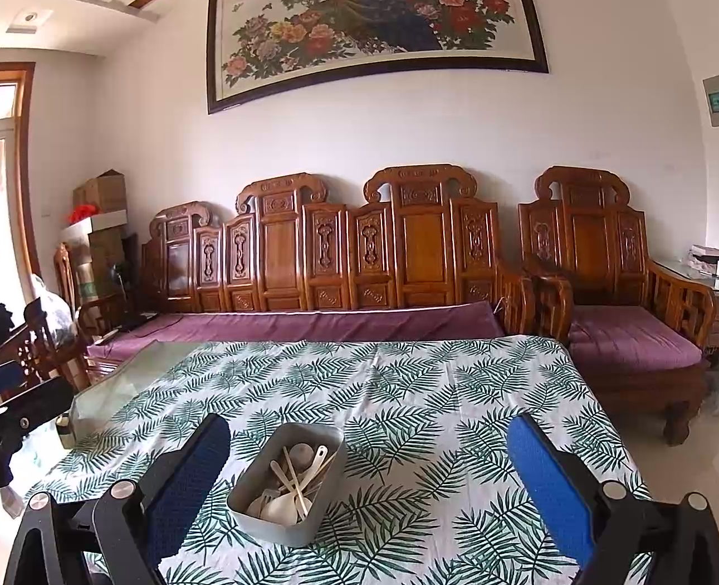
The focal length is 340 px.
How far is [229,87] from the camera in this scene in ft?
5.250

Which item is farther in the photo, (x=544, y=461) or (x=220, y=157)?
(x=220, y=157)

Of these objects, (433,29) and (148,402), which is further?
(433,29)

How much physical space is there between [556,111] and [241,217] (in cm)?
170.9

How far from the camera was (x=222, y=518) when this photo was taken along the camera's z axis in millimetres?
399

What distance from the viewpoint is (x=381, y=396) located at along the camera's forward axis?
2.281ft

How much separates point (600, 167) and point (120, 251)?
2835 millimetres

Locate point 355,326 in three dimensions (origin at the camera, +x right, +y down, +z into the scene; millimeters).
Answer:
(-16, 136, 1376)

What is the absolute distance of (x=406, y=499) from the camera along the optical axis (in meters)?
0.423

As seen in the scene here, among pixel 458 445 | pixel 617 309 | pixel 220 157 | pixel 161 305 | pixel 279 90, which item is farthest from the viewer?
pixel 161 305

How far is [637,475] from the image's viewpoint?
350 mm

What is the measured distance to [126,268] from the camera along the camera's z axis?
1.720 metres

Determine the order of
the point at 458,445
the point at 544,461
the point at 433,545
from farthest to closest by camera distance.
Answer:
the point at 458,445
the point at 433,545
the point at 544,461

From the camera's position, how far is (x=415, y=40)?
52.88 inches

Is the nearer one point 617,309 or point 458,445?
point 458,445

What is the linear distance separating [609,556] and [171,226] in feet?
7.369

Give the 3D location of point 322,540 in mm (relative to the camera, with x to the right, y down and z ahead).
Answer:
(-51, 322, 363)

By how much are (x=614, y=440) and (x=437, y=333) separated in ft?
2.621

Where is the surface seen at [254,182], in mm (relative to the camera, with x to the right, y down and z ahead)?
(-565, -603, 1736)

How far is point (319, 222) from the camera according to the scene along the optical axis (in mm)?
1653

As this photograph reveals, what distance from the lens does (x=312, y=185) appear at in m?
1.633

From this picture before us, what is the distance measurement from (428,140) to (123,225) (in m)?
1.964

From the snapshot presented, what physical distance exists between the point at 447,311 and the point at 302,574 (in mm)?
1236
